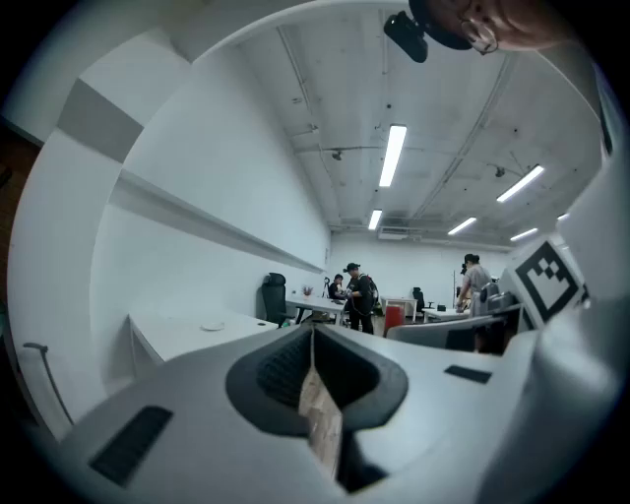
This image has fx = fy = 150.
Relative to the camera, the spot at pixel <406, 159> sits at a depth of 2229 mm.
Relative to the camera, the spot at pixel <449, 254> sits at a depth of 4331 mm.
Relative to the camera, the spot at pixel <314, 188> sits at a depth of 3163 mm.
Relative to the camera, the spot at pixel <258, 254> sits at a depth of 1701 mm.
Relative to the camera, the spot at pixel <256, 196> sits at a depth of 1360 mm.
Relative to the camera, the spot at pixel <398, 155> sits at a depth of 1660 mm.
